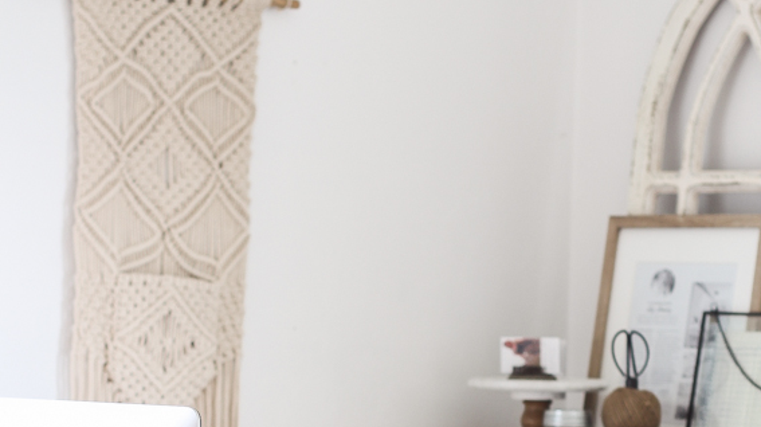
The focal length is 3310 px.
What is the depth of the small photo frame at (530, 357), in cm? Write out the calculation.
Edges: (500, 357), (564, 357)
Real size ≈ 11.0 cm
Size in the image = 564 - 500 = 64 px
Depth = focal length · real size / size in the image = 3310 · 11.0 / 64 = 568.9 cm
